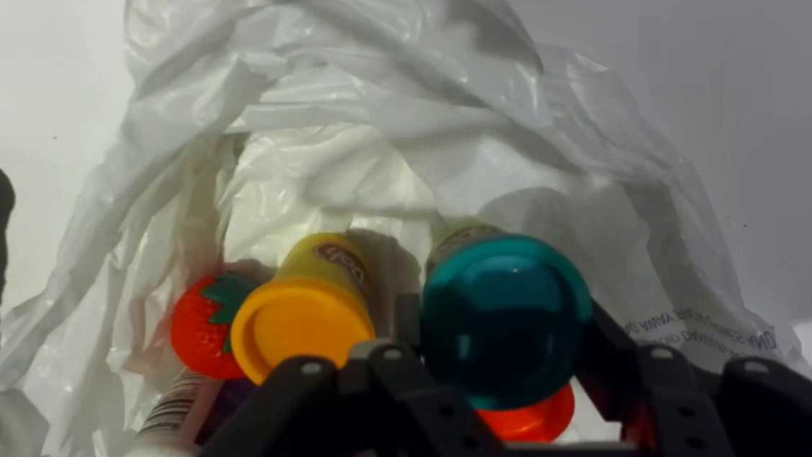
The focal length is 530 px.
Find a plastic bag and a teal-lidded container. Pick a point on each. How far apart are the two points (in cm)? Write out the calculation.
Plastic bag: pixel (370, 113), depth ≈ 17.5 cm
Teal-lidded container: pixel (507, 299), depth ≈ 14.9 cm
Offset across the image ≈ 7.2 cm
Depth offset = 17.5 - 14.9 = 2.6 cm
Straight-line distance = √(offset across the image² + depth offset²) = √(7.2² + 2.6²) = 7.7 cm
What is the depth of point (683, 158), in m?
0.200
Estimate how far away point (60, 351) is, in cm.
19.8
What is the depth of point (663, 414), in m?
0.095
